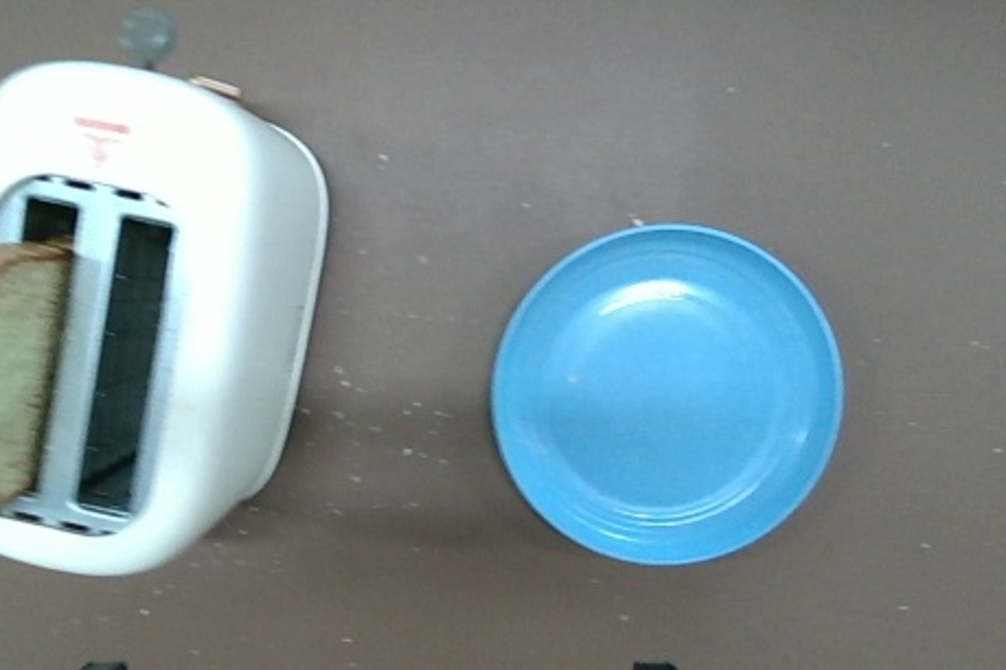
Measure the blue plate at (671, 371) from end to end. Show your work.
Actual size ≈ 19.7 cm
Edges: (492, 395), (842, 395)
Apparent size = 842 − 492 = 350 px
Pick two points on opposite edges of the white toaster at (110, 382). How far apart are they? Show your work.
Actual size ≈ 21.6 cm
Edges: (75, 572), (167, 75)
Apparent size = √((167 − 75)² + (572 − 75)²) = 505 px
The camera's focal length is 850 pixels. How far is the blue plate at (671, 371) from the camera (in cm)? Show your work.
Depth = focal length × actual size / apparent size = 850 × 19.7 / 350 = 47.8 cm
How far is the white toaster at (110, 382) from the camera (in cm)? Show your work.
Depth = focal length × actual size / apparent size = 850 × 21.6 / 505 = 36.4 cm
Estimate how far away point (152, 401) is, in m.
0.360
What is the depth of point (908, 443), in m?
0.506
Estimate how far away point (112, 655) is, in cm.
54.2
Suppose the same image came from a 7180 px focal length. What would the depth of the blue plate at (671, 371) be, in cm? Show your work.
Depth = focal length × actual size / apparent size = 7180 × 19.7 / 350 = 404.1 cm
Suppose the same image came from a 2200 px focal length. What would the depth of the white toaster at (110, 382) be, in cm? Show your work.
Depth = focal length × actual size / apparent size = 2200 × 21.6 / 505 = 94.1 cm
